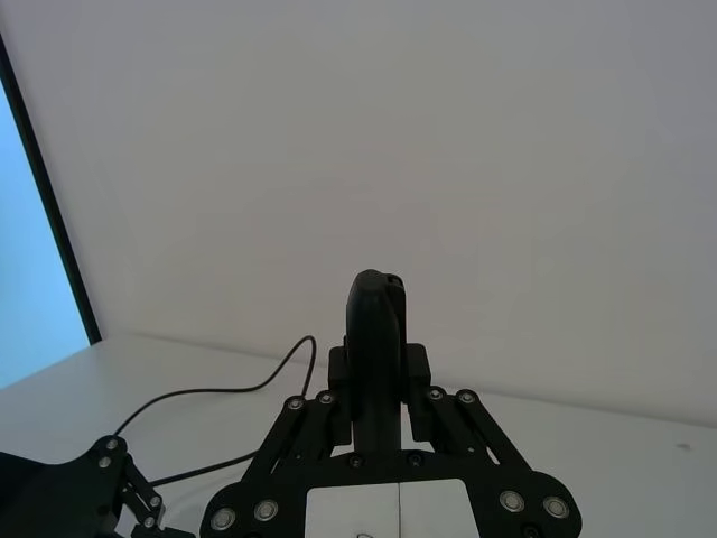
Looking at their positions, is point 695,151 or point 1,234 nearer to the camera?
point 695,151

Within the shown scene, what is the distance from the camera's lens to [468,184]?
453 mm

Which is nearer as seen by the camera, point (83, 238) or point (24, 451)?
point (24, 451)

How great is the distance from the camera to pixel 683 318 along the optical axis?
41.2cm

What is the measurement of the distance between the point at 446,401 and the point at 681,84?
37.3 centimetres

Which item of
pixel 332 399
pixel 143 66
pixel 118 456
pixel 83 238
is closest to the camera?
pixel 332 399

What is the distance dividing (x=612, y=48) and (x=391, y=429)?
383 mm

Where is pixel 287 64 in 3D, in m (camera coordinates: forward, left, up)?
(0.492, 0.082, 0.230)

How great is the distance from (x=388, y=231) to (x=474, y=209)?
102mm

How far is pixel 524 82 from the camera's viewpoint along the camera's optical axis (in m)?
0.405

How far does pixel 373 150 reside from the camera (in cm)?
48.4

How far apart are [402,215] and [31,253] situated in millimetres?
706

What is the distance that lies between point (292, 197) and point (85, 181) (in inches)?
15.09

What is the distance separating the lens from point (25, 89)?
0.671 meters

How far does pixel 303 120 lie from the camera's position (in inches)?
19.98

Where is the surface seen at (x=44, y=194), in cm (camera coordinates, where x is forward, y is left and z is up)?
(72.1, 52.4, 12.4)

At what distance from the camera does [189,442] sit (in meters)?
0.463

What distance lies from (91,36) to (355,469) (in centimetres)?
69.7

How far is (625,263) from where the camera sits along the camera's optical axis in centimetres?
41.8

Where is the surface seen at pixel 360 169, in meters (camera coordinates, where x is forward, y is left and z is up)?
(0.497, 0.001, 0.112)

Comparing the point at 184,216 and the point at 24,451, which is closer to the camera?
the point at 24,451

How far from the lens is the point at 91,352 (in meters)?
0.699

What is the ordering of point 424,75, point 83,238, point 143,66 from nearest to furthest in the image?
point 424,75 → point 143,66 → point 83,238
